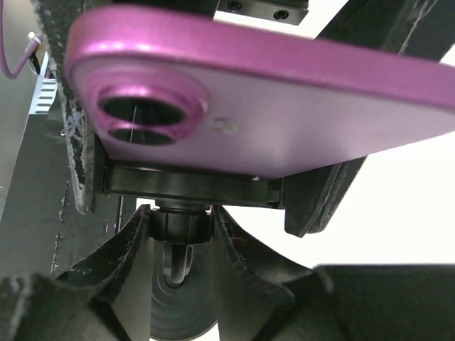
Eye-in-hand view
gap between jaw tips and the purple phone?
around 94 millimeters

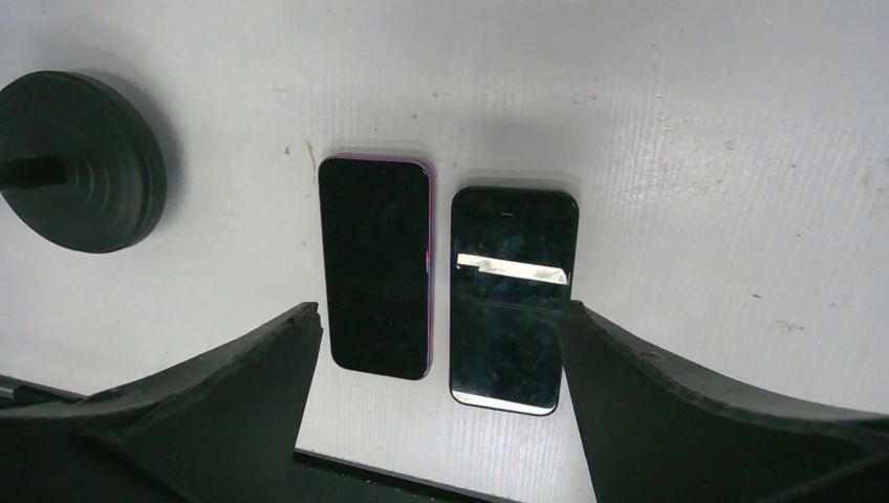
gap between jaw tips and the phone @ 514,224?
around 119 millimeters

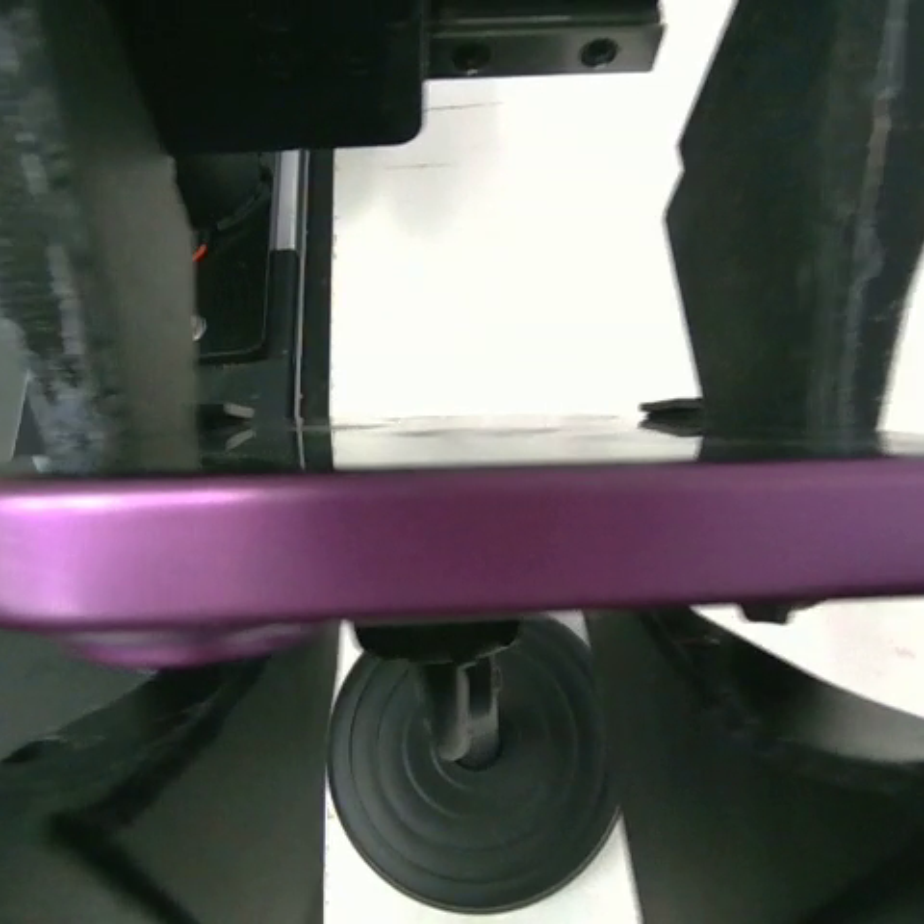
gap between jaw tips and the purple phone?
around 82 millimeters

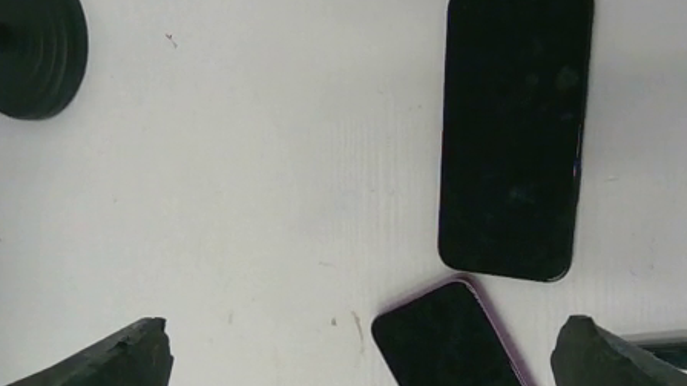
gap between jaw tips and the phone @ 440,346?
around 227 millimeters

